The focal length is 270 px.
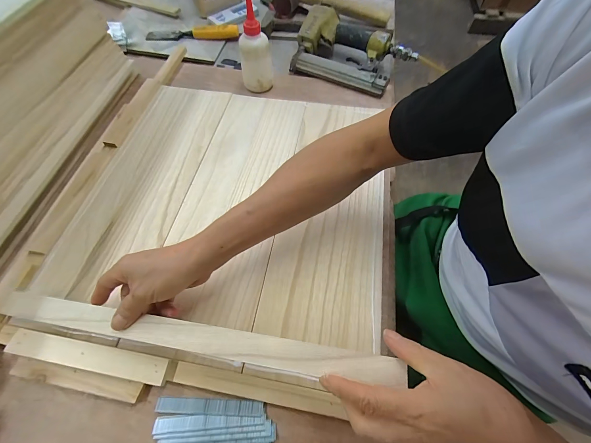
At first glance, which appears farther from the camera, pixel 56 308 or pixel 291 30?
pixel 291 30

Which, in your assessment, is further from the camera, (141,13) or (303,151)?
(141,13)

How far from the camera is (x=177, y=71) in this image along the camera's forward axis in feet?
1.93

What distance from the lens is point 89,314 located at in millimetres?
303

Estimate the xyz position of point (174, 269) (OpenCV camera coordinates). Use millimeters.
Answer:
(-118, 47, 265)

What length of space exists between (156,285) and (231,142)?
0.985 ft

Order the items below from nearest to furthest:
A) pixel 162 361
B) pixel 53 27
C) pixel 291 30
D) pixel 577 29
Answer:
pixel 577 29 < pixel 162 361 < pixel 53 27 < pixel 291 30

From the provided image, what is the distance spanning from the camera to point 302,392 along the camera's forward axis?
0.948ft

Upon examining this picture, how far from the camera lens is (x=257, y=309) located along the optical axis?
33.5 cm

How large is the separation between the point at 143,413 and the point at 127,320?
107 mm

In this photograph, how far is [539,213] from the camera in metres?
0.19

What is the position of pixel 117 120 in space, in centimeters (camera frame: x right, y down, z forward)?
(-33.0, -18.8, 50.2)

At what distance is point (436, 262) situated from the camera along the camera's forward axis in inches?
15.91

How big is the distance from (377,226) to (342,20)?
23.22 inches

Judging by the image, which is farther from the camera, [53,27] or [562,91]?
[53,27]

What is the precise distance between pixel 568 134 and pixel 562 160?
16mm

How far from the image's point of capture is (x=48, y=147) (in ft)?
1.49

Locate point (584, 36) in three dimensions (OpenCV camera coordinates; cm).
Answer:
(17.5, -11.2, 16.4)

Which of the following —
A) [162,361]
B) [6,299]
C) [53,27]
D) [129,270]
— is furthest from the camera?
[53,27]

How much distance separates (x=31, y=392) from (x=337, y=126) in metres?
0.56

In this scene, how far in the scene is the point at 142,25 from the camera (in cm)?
74.2

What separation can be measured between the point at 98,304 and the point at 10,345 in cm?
11.3

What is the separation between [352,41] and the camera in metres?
0.58
